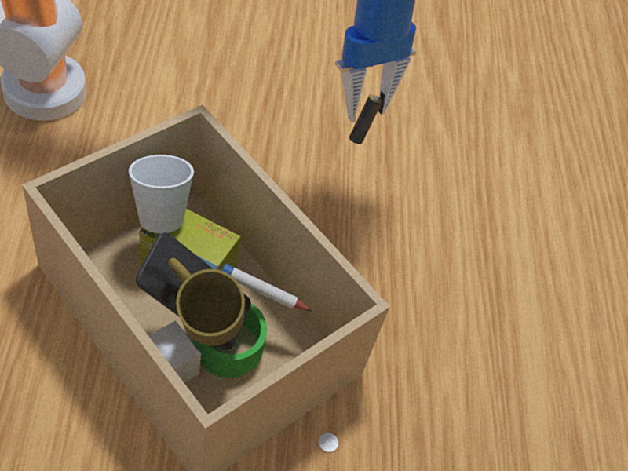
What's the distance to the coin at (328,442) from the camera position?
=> 1066 millimetres.
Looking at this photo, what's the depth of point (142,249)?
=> 1151 millimetres.
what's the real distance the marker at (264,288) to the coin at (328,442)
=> 207 millimetres.
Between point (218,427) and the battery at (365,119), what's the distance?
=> 481 millimetres.
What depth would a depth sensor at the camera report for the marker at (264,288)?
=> 1073 millimetres.
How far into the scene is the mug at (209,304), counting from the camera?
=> 1028 millimetres.
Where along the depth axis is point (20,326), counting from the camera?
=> 1101 millimetres.
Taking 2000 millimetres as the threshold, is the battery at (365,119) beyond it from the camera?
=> No.
